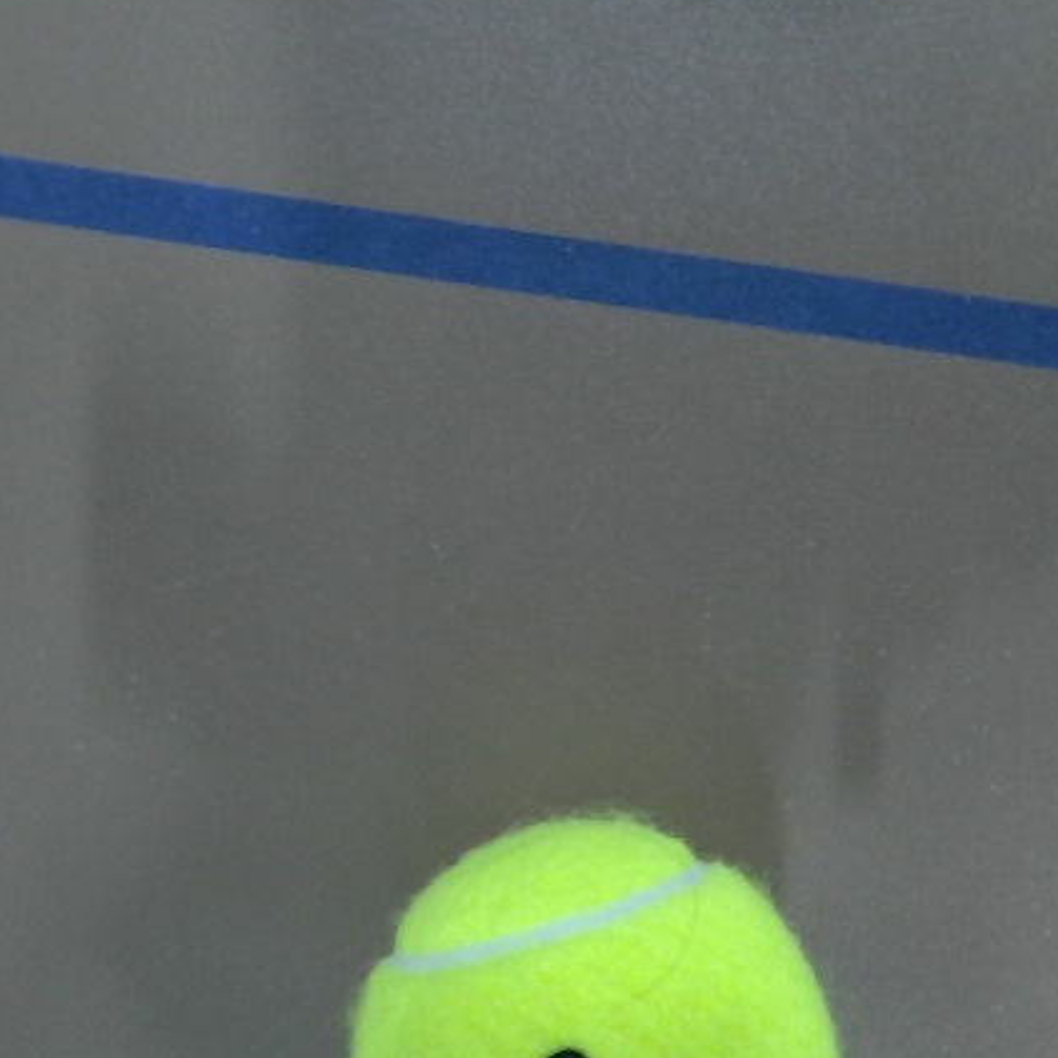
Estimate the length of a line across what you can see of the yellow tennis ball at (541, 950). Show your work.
True span ≈ 5.7 cm
Opposite edges: (396, 950), (801, 950)
Span in pixels = 801 − 396 = 405 px
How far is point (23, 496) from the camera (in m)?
0.195
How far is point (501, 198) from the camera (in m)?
0.189
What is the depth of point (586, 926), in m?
0.148
